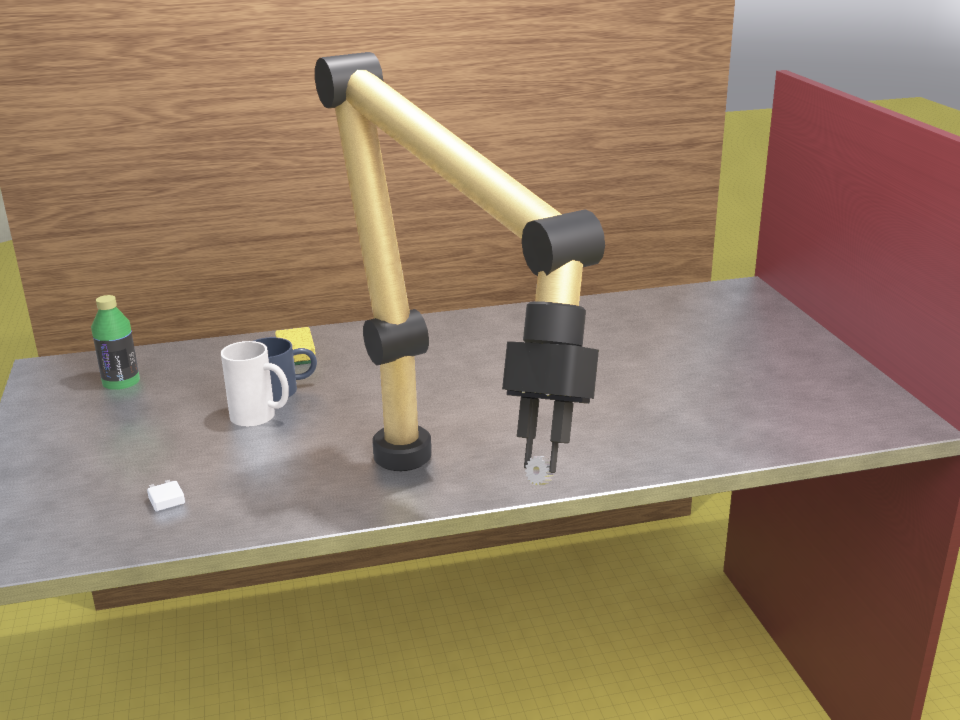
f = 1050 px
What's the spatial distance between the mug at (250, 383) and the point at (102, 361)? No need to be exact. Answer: 30 centimeters
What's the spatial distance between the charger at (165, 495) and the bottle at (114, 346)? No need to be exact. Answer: 39 centimeters
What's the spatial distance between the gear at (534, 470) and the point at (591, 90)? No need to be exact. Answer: 119 centimeters
